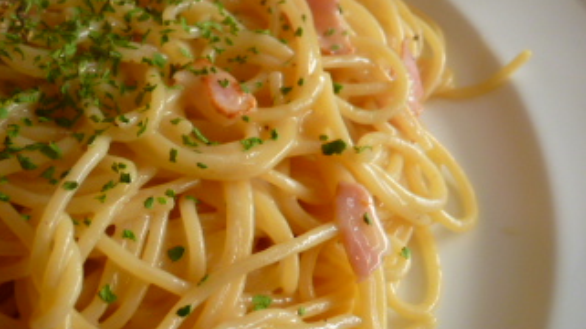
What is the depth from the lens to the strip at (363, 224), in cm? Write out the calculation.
Edge pixels: (345, 182), (376, 270)
Physical span across the line of sight ≈ 2.0 cm
Span in the image = √((376 - 345)² + (270 - 182)²) = 93 px
Focal length ≈ 810 px
Depth = focal length · physical span / span in the image = 810 · 2.0 / 93 = 17.4 cm
